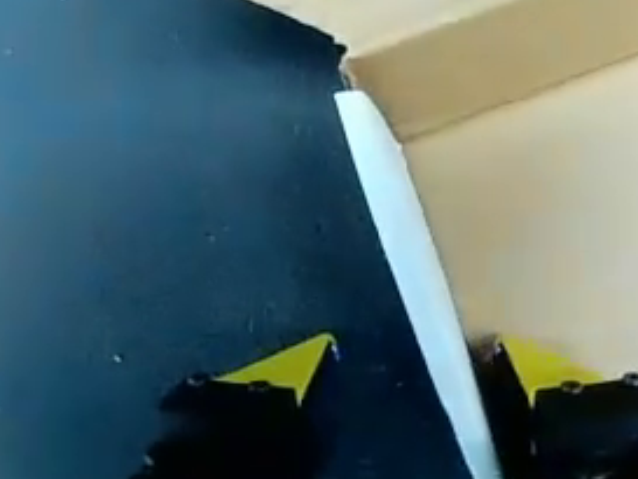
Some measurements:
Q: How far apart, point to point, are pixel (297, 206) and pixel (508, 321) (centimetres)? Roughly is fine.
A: 6 cm
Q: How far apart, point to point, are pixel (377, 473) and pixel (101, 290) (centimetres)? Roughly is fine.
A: 10 cm
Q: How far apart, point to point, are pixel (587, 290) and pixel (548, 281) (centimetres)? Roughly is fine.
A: 1 cm
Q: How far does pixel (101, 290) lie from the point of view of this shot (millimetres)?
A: That's 147 mm.
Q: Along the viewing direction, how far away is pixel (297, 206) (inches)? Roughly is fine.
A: It's about 5 in away.
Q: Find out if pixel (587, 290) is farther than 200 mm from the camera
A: No.
